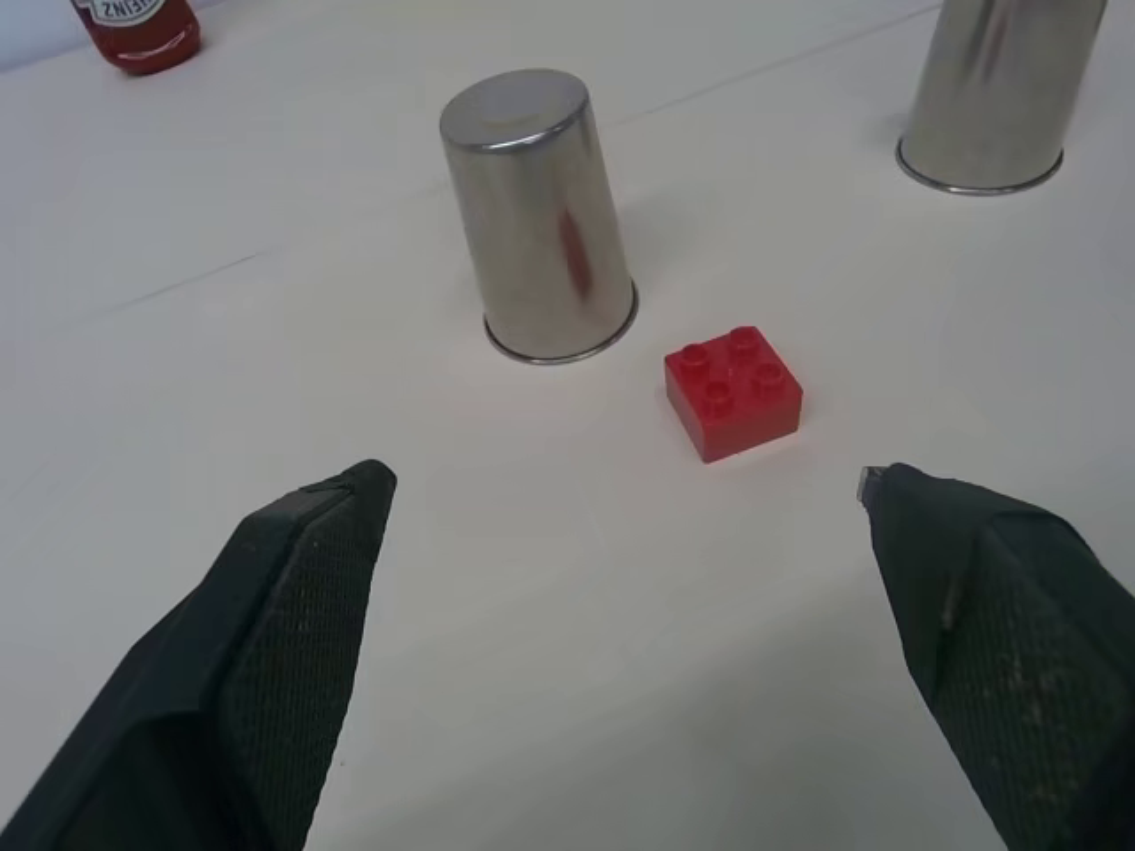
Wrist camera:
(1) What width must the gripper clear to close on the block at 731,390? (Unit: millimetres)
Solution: approximately 35 millimetres
